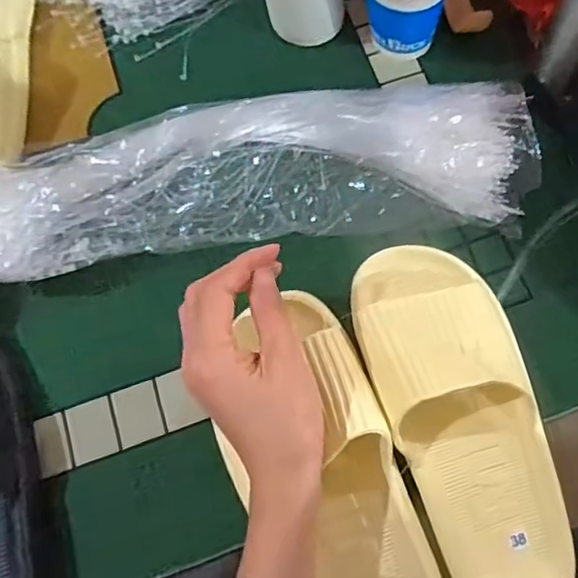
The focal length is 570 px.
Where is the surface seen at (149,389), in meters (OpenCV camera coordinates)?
(-0.091, 0.070, 0.430)

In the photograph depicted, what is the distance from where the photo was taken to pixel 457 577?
1.160ft

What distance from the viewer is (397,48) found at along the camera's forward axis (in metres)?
0.460

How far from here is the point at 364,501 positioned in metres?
0.365

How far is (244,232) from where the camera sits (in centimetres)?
43.9

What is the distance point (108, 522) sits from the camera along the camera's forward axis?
1.342 ft

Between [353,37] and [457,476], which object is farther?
[353,37]

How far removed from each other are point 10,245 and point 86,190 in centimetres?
6.1

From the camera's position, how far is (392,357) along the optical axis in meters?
0.346

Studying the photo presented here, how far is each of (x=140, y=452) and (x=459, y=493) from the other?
0.721 feet

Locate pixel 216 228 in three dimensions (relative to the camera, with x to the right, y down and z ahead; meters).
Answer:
(-0.049, -0.046, 0.441)

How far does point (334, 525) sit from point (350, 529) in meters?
0.011

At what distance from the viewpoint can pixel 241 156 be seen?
0.444 meters

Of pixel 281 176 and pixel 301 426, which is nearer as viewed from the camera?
pixel 301 426

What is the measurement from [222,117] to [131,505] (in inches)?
11.22

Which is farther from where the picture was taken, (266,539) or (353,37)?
(353,37)

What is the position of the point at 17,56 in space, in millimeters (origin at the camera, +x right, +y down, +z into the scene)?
(-210, -187, 500)

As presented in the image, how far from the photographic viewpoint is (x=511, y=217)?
0.406 metres

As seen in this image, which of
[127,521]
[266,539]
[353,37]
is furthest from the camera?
[353,37]

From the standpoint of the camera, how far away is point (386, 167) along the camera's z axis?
424 millimetres

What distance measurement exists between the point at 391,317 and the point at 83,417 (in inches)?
8.72

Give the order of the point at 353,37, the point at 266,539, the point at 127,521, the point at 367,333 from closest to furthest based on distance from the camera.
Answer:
1. the point at 266,539
2. the point at 367,333
3. the point at 127,521
4. the point at 353,37

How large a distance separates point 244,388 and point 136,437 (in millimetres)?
147
